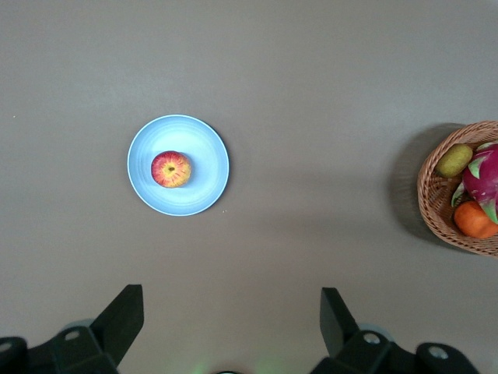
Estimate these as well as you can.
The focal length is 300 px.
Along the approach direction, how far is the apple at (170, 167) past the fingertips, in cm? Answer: About 39.5 cm
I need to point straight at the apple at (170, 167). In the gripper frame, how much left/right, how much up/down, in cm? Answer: Left: 13.9 cm / up: 6.9 cm
